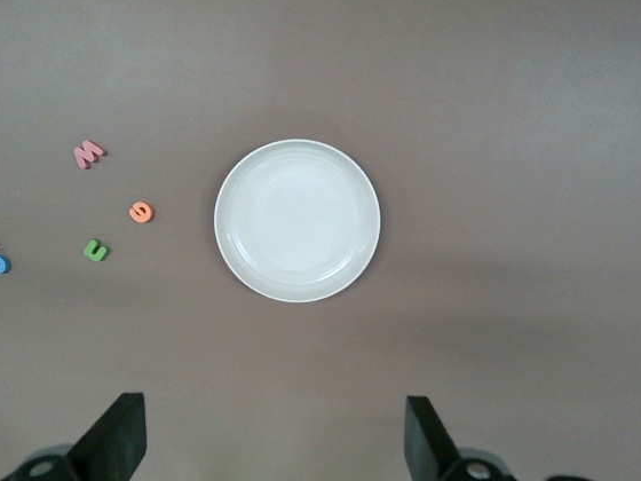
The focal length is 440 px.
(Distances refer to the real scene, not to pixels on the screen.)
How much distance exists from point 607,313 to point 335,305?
1.168ft

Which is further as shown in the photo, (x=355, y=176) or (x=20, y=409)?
(x=20, y=409)

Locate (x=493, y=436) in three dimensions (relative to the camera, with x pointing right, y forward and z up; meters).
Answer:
(0.243, 0.622, -0.276)

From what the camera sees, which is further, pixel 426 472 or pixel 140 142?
pixel 140 142

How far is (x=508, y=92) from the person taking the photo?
0.525 metres

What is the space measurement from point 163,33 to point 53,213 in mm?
262

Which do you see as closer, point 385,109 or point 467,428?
point 385,109

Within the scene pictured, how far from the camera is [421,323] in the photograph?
23.05 inches

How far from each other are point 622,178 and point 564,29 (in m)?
0.192

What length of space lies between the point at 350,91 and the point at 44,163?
0.387 m

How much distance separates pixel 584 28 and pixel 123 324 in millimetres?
672

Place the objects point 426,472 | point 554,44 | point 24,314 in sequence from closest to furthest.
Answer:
point 426,472
point 554,44
point 24,314

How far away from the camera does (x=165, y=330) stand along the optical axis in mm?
586

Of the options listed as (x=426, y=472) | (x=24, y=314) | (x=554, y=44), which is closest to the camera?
(x=426, y=472)

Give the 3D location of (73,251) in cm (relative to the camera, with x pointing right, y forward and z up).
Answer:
(-31.9, 56.1, -1.4)

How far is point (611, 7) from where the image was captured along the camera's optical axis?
0.507 m

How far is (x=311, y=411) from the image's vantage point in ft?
2.010

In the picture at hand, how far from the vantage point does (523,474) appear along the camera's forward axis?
2.078 feet

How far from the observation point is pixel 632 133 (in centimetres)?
53.7

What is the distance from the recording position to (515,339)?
59.2cm

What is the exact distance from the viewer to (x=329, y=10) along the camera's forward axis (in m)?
0.504

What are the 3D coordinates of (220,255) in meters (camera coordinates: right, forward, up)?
(-0.129, 0.565, -0.020)

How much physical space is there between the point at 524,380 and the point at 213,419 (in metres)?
0.433
